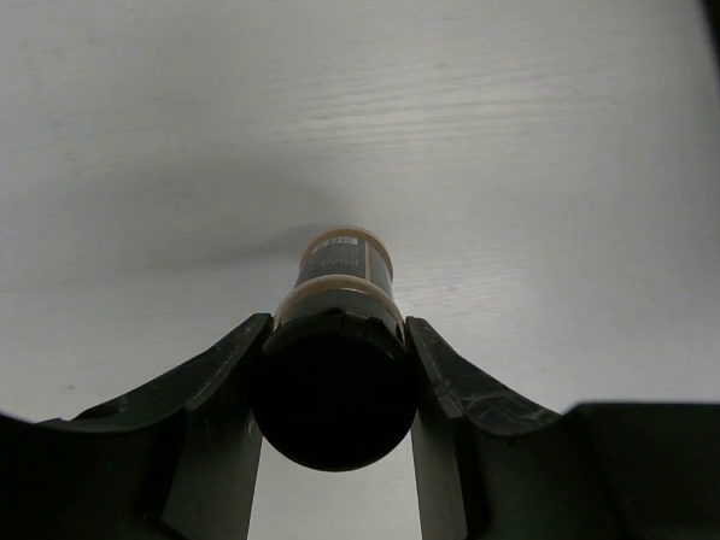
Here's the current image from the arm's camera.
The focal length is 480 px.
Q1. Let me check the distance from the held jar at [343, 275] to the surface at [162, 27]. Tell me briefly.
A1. ~0.173 m

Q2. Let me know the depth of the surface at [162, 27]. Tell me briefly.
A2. Close to 0.225 m.

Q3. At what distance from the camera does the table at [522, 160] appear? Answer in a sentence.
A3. It's roughly 0.252 m from the lens.

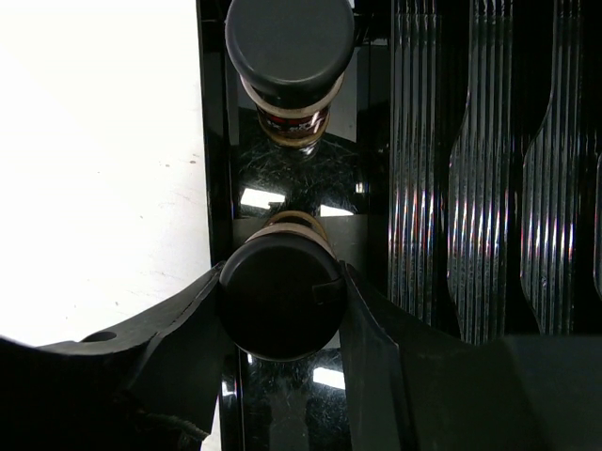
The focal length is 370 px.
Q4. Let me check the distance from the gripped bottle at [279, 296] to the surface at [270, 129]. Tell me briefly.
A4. ~0.104 m

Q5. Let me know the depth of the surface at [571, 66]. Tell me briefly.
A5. Close to 0.204 m.

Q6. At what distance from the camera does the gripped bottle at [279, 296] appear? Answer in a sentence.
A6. It's roughly 0.114 m from the lens.

